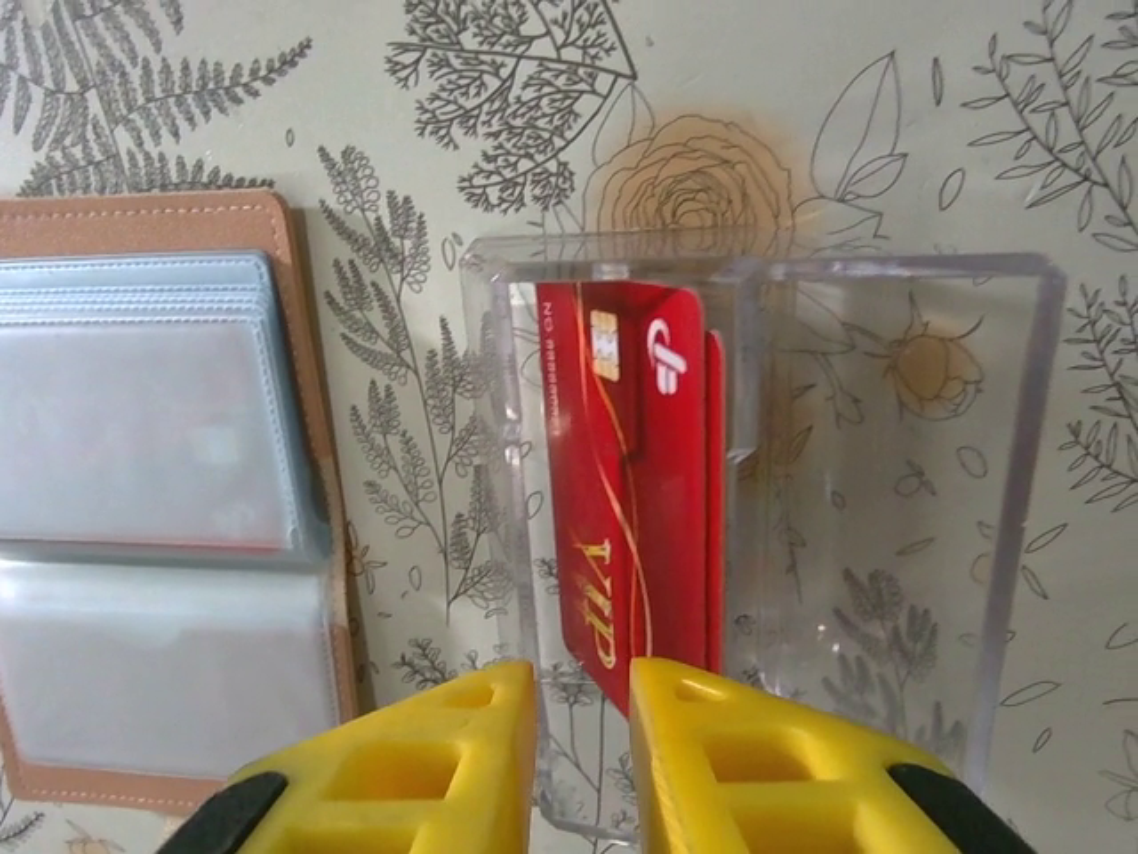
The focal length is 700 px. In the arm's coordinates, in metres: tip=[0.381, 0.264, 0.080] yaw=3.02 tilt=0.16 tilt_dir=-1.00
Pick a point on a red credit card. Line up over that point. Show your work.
Red credit card: at (623, 342)
Going straight down, the gripper lands at: (599, 561)
Offset right in the picture ≈ 0.004 m
Offset up in the picture ≈ 0.042 m
Picture right, in the arm's axes = (cos(yaw), sin(yaw)) = (cos(3.02), sin(3.02)) = (-0.993, 0.121)
Picture up, in the arm's axes = (-sin(yaw), cos(yaw)) = (-0.121, -0.993)
Move = offset right × picture right + offset up × picture up = 0.004 × (-0.993, 0.121) + 0.042 × (-0.121, -0.993) = (-0.009, -0.041) m
New position = tip + move = (0.381, 0.264) + (-0.009, -0.041) = (0.372, 0.223) m
Distance to move = √((-0.009)² + (-0.041)²) = 0.042 m
Lined up before the move (within 0.02 m)? 0.042 ≥ 0.02, so no
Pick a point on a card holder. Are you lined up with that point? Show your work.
Card holder: at (171, 653)
Going straight down, the gripper lands at: (599, 561)
Offset right in the picture ≈ -0.109 m
Offset up in the picture ≈ -0.043 m
Picture right, in the arm's axes = (cos(yaw), sin(yaw)) = (cos(3.02), sin(3.02)) = (-0.993, 0.121)
Picture up, in the arm's axes = (-sin(yaw), cos(yaw)) = (-0.121, -0.993)
Move = offset right × picture right + offset up × picture up = -0.109 × (-0.993, 0.121) + (-0.043) × (-0.121, -0.993) = (0.113, 0.030) m
New position = tip + move = (0.381, 0.264) + (0.113, 0.030) = (0.494, 0.294) m
Distance to move = √(0.113² + 0.030²) = 0.117 m
Lined up (within 0.02 m)? 0.117 ≥ 0.02, so no
